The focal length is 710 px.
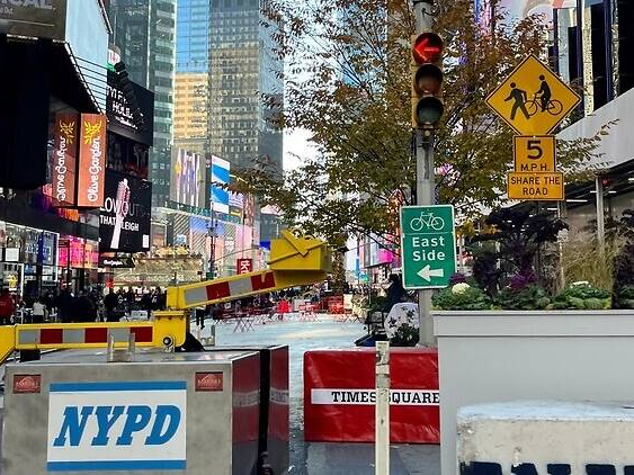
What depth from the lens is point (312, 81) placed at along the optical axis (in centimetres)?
1273

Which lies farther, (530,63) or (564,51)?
(564,51)

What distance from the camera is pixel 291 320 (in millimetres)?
41650

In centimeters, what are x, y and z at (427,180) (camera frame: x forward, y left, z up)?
(785, -122, 63)

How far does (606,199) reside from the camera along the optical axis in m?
27.2

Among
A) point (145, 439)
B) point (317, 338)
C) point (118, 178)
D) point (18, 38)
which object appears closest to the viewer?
point (145, 439)

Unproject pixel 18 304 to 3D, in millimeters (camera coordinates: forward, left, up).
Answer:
(33156, 13500, -3039)

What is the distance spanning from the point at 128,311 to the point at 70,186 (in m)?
8.85

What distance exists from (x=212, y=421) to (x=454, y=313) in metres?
1.63

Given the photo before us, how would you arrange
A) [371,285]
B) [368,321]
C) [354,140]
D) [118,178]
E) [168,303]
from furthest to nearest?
[371,285] → [118,178] → [368,321] → [354,140] → [168,303]

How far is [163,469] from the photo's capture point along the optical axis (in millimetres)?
4352

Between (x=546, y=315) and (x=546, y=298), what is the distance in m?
0.22

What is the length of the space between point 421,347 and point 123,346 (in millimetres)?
3673

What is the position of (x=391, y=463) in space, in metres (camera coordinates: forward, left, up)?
(6.85, -0.72, -2.18)

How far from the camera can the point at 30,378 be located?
4.42m

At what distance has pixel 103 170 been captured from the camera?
43.3 m

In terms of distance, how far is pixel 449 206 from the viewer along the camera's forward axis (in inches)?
276

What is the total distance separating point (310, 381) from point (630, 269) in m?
4.05

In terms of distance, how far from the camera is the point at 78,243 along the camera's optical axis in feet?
157

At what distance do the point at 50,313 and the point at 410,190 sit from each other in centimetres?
2670

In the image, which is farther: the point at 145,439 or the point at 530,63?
the point at 530,63

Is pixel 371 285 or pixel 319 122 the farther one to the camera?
pixel 371 285

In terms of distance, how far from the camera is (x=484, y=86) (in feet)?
39.4
